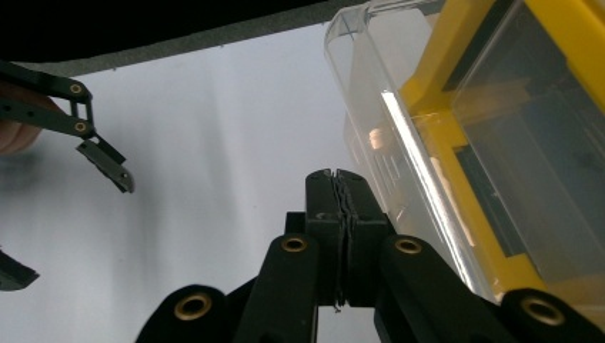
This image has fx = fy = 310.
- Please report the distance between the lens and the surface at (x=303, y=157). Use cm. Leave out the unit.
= 31.1
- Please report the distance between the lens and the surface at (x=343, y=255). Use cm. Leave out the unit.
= 8.2
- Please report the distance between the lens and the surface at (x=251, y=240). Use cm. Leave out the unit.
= 27.9
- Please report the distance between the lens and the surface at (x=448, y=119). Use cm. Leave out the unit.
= 18.5
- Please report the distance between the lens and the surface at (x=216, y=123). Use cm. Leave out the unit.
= 33.0
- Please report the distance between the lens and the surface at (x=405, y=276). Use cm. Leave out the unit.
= 6.2
